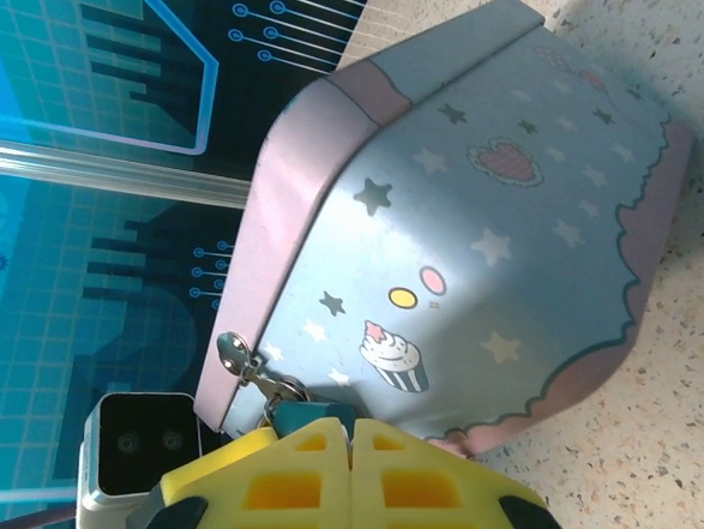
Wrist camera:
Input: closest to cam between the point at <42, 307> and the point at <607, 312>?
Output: The point at <607, 312>.
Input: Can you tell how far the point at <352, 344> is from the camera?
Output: 11.0 cm.
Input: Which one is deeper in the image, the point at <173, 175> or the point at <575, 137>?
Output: The point at <173, 175>.
